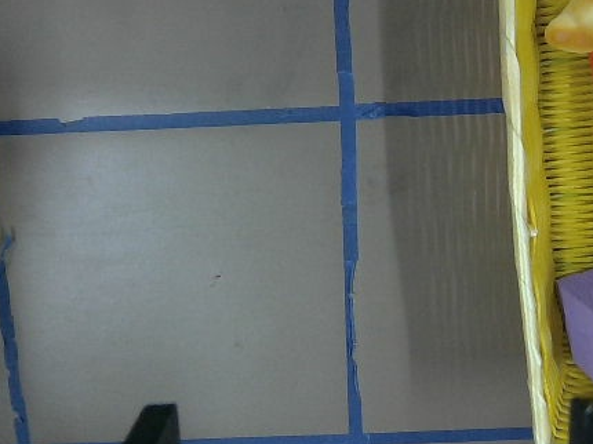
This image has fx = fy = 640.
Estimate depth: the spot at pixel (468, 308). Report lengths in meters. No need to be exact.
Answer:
0.44 m
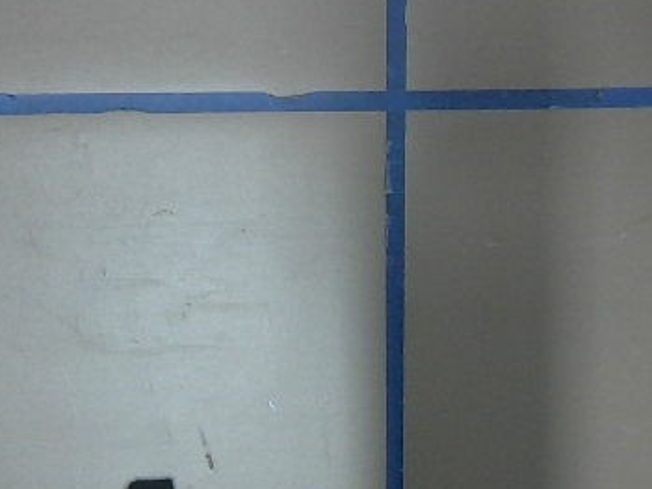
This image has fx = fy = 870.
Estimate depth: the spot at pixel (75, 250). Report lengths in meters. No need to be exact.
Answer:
0.45 m
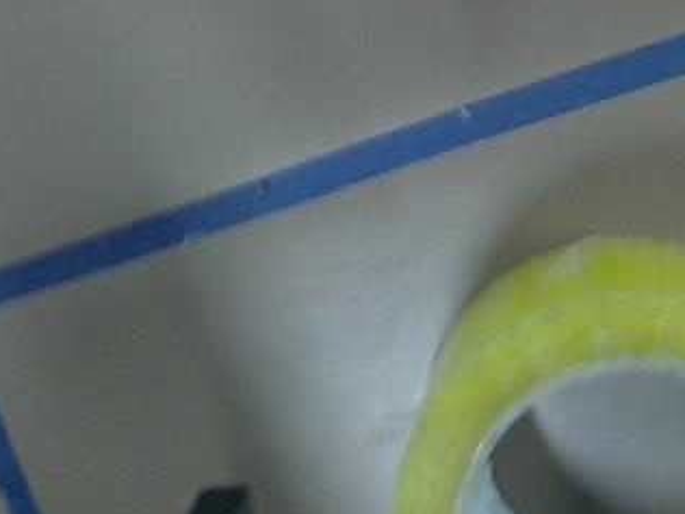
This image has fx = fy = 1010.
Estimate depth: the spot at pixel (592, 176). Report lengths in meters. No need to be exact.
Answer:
0.25 m
